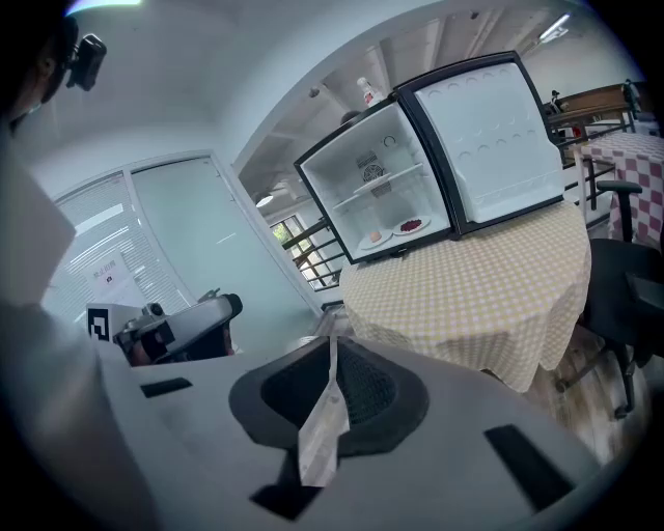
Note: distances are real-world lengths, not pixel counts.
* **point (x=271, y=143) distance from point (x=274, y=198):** 134.1 cm
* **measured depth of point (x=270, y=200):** 351.8 cm
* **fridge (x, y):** (x=385, y=196)
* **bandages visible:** Nope
